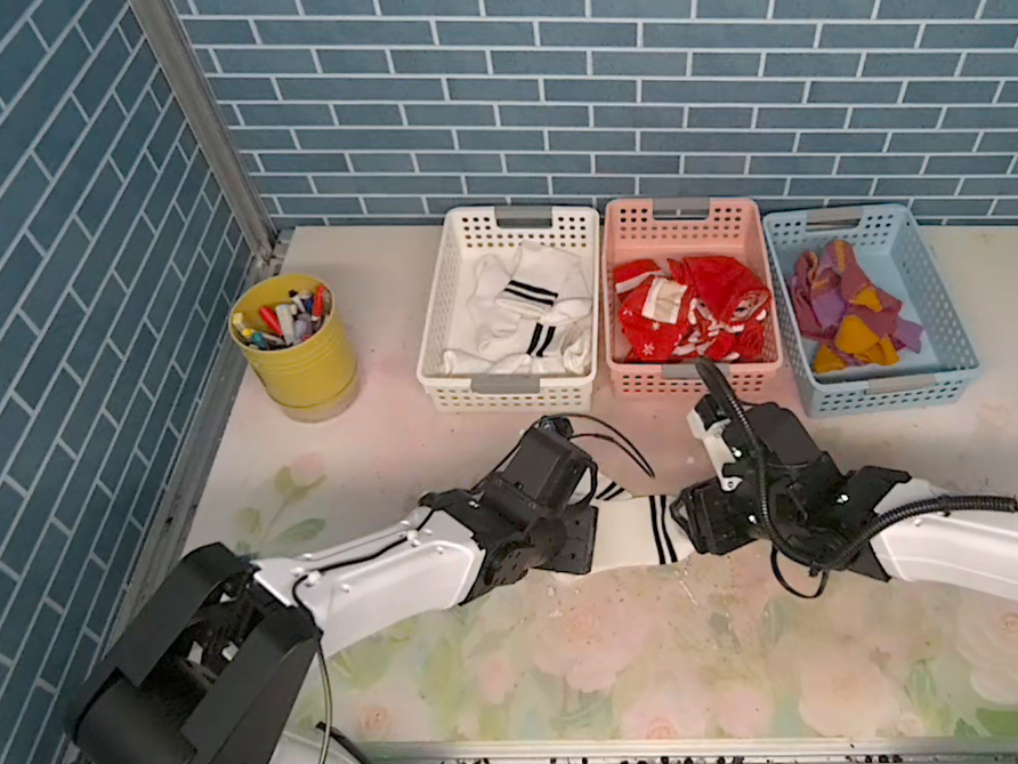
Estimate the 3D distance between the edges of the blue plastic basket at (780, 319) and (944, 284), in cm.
23.9
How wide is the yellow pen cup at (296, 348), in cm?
10.7
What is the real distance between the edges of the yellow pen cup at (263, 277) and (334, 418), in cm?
18.2
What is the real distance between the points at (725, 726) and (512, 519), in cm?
31.8
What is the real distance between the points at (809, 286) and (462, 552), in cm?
60.4
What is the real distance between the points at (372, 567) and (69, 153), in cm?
59.6
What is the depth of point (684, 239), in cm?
120.8
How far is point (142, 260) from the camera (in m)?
0.978
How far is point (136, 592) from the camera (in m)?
0.946
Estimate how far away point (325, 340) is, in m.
0.939
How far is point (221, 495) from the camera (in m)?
0.983
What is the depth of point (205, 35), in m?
1.016
